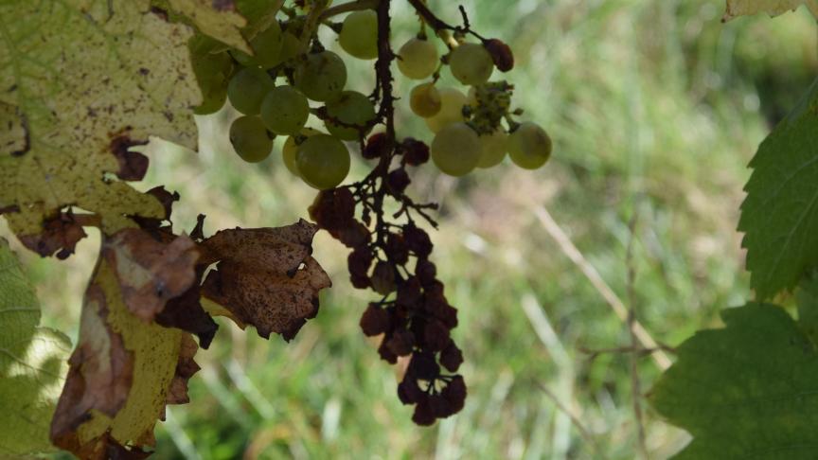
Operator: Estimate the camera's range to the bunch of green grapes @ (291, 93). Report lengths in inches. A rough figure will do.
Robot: 16
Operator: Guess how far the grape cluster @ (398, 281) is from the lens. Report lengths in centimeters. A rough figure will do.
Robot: 43
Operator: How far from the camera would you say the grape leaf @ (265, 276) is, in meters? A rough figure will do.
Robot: 0.38
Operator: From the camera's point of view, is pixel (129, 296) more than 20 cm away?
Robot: yes
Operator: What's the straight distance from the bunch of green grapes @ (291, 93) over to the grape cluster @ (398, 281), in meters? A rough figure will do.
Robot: 0.07
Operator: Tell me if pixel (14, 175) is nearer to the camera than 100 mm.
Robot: no
